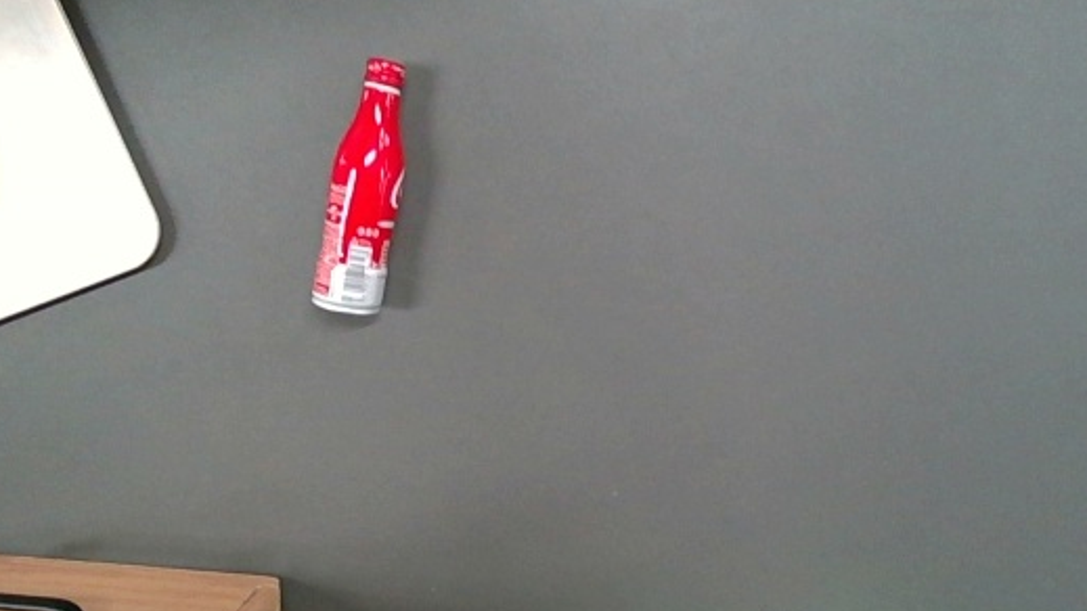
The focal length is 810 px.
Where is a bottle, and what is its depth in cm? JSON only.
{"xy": [359, 212], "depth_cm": 59.4}
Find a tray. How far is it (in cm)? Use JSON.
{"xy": [57, 218], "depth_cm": 63.5}
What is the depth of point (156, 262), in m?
0.64
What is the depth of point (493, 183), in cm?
63.1
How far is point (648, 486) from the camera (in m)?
0.68
